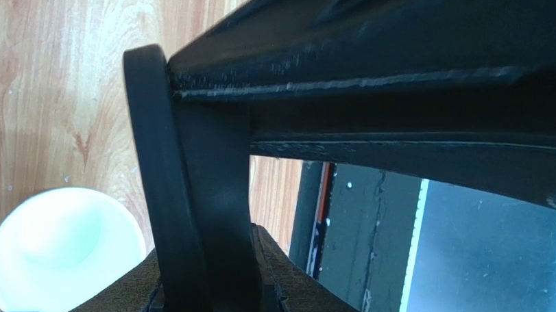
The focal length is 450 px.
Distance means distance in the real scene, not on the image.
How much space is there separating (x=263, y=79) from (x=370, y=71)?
0.81 inches

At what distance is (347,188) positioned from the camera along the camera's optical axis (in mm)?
463

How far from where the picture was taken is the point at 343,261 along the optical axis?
46.9 centimetres

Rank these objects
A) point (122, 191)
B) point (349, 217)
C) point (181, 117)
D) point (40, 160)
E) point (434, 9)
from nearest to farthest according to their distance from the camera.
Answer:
point (434, 9) → point (181, 117) → point (40, 160) → point (122, 191) → point (349, 217)

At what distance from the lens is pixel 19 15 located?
299 mm

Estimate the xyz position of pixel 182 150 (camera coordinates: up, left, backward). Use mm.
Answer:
(1, 19, -87)

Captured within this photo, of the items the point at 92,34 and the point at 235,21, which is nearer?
the point at 235,21

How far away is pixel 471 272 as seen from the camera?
0.572 metres

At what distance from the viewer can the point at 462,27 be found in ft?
0.227

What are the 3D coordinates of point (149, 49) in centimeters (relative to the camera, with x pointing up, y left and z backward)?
(2.4, 2.9, -9.8)

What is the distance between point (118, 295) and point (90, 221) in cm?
27.9

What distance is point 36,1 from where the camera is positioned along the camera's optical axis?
304 mm

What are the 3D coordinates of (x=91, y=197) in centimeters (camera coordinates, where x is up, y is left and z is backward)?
(-2.4, 10.9, -24.8)

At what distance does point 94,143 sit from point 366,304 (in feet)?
1.073

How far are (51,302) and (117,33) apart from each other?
21.4cm

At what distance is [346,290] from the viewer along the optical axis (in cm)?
47.4

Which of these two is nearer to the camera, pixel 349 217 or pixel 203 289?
pixel 203 289

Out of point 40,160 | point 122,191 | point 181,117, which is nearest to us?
point 181,117

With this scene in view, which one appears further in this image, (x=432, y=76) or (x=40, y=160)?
(x=40, y=160)

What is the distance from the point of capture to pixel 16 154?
0.991ft

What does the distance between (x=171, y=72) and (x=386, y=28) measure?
45mm

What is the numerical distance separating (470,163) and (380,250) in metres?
0.422

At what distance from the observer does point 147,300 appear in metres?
0.080
